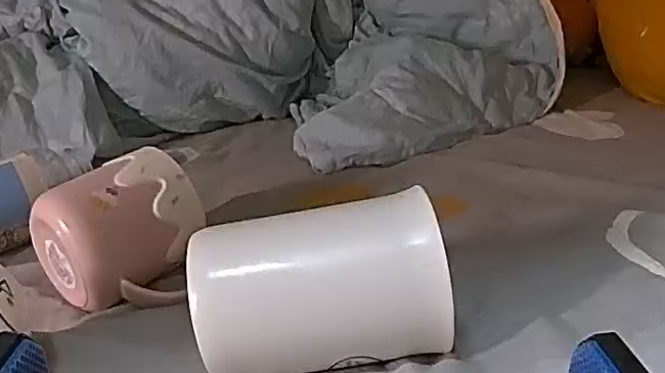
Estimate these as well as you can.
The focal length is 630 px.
**Question:** Is a right pan the correct fix for the pink mug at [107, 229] being off-centre?
**Answer:** no

**Question:** If the wrist camera rolled 180 degrees about its lens axis, on which side of the pink mug would the white cup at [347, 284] appear, left or right?
**Answer:** left

